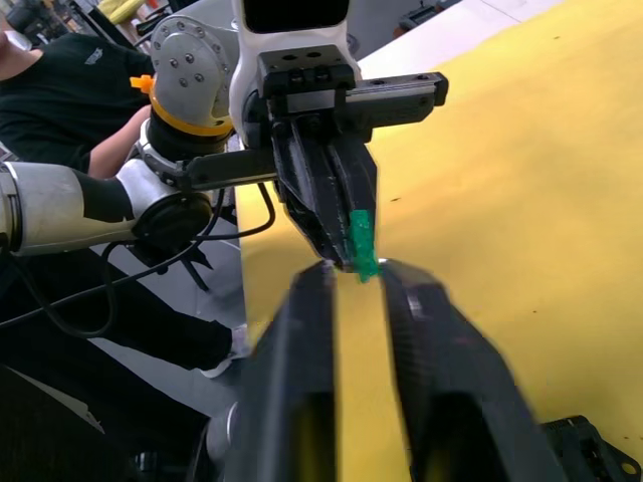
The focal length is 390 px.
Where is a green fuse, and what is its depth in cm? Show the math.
Pixel: (365, 260)
Edge pixels: (358, 210), (368, 280)
Apparent size = sqrt((368 - 358)^2 + (280 - 210)^2) = 71 px
Real size: about 2.0 cm
Distance from the camera = focal length * real size / apparent size = 390 * 2.0 / 71 = 11.0 cm
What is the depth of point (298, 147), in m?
0.143
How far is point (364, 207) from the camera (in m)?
0.116
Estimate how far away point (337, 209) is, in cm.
11.8
